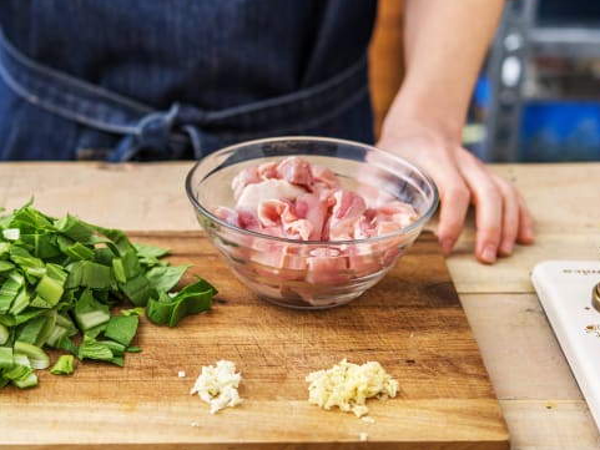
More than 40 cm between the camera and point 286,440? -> Yep
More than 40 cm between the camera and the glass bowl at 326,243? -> Yep
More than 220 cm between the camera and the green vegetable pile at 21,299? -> Nope
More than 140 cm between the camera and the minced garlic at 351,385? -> Nope
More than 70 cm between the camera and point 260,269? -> Yep
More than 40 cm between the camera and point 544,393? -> Yep
